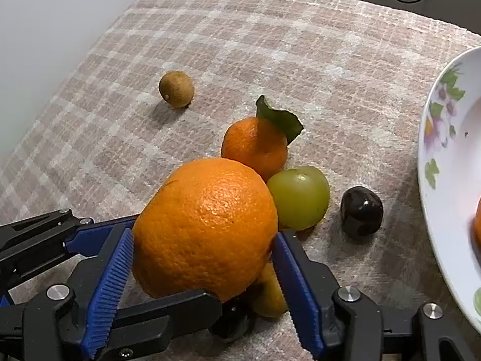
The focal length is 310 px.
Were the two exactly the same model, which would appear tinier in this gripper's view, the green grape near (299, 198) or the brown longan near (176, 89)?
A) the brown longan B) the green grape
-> A
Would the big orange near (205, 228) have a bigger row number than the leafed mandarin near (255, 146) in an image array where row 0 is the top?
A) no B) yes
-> B
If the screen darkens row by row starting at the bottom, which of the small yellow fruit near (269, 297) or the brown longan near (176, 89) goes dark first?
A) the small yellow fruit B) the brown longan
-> A
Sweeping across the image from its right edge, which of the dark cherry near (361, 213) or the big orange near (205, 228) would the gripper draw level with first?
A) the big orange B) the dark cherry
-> B
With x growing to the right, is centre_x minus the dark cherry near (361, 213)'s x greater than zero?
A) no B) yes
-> A
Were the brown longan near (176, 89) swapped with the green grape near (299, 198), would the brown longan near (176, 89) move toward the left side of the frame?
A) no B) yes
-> A
